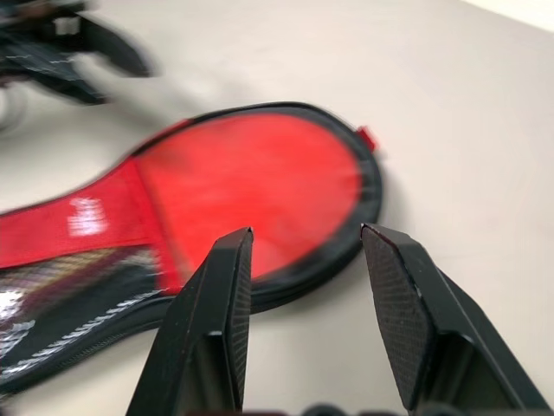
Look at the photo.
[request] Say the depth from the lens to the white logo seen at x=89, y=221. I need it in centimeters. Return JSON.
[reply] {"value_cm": 21.4}
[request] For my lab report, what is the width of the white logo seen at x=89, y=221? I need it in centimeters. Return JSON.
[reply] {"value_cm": 2.3}
